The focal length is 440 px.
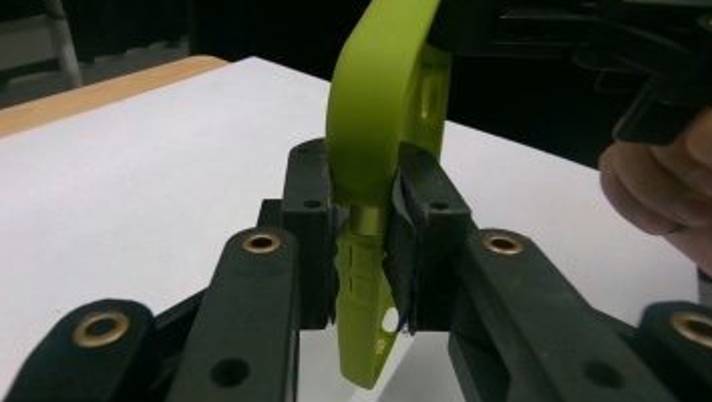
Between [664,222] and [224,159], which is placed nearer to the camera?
[664,222]

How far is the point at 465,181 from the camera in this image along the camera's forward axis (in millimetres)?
378

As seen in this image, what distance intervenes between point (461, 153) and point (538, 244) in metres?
0.126

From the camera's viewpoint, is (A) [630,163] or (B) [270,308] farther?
(A) [630,163]

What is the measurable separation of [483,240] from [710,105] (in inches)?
3.29

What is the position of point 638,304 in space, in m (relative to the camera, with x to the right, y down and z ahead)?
(0.178, 0.066, 0.287)

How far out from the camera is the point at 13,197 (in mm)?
288

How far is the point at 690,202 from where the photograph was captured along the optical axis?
0.541 feet

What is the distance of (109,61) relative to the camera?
6.843ft

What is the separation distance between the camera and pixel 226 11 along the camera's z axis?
52.34 inches

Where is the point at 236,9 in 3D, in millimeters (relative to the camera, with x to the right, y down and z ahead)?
(-375, -601, 1333)

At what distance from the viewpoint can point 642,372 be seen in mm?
52

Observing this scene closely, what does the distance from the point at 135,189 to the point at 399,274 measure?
0.281 metres

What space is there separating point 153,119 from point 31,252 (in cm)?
18.6

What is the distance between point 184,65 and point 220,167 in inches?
11.41

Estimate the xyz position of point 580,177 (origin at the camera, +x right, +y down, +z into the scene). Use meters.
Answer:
(0.201, -0.021, 0.405)

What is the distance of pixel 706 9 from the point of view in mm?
110

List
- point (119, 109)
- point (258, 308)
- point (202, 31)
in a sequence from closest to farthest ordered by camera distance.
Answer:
point (258, 308), point (119, 109), point (202, 31)

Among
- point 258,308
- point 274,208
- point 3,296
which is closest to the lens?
point 258,308

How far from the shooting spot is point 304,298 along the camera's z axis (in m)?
0.087

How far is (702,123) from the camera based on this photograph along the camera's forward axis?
4.57 inches

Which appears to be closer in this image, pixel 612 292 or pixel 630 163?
pixel 630 163

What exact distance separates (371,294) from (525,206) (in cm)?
27.5
